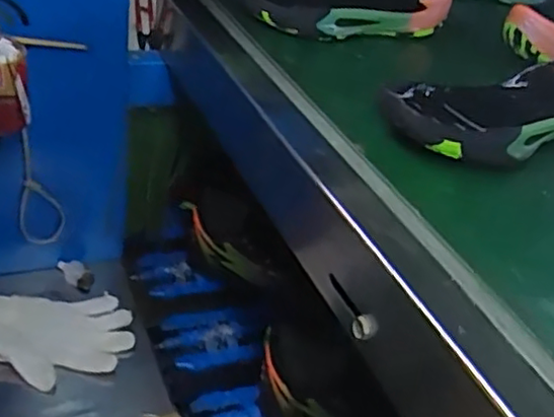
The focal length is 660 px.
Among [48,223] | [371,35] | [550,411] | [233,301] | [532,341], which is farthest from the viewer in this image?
[233,301]

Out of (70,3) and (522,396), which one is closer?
(522,396)

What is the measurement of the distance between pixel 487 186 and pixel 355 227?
0.485ft

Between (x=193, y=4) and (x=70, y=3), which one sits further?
(x=70, y=3)

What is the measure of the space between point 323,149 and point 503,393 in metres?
0.247

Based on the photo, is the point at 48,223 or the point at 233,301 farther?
the point at 233,301

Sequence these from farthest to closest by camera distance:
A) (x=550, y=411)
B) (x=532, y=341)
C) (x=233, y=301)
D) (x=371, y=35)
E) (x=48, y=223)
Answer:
1. (x=233, y=301)
2. (x=48, y=223)
3. (x=371, y=35)
4. (x=532, y=341)
5. (x=550, y=411)

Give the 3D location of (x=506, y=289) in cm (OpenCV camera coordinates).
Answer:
(15.0, 5.3, 42.7)

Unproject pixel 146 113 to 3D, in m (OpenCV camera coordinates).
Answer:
(-0.174, -0.127, 0.872)

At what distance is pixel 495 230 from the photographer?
19.53 inches

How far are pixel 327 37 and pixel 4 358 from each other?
518 millimetres

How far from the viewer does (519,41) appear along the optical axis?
75.1 centimetres

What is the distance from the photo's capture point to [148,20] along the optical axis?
0.808 metres

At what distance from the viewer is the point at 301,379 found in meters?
0.733

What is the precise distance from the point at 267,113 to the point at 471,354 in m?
0.289

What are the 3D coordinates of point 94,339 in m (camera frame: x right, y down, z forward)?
(-0.224, 0.160, 0.813)

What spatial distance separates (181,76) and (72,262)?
310 millimetres

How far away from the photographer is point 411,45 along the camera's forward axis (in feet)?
2.590

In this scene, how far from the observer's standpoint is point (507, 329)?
1.242ft

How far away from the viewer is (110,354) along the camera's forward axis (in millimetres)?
787

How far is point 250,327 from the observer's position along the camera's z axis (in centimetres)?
91.5

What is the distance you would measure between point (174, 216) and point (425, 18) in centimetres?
46.3

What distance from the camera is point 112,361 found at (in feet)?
2.572
